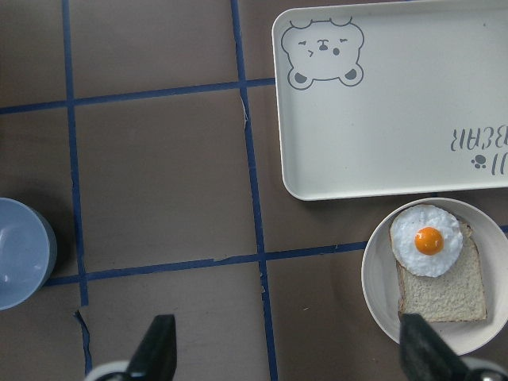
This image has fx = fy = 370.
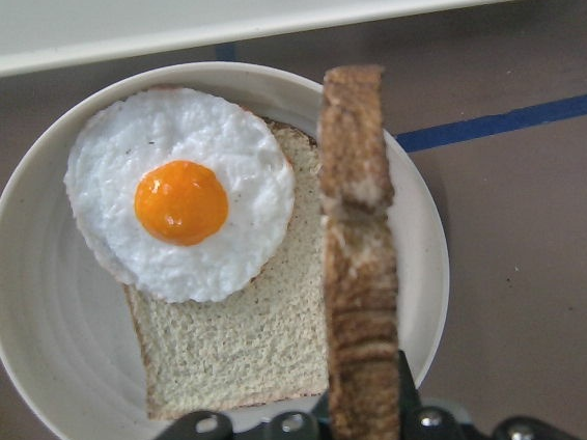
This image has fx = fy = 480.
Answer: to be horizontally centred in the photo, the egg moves right.
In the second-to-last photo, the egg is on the right.
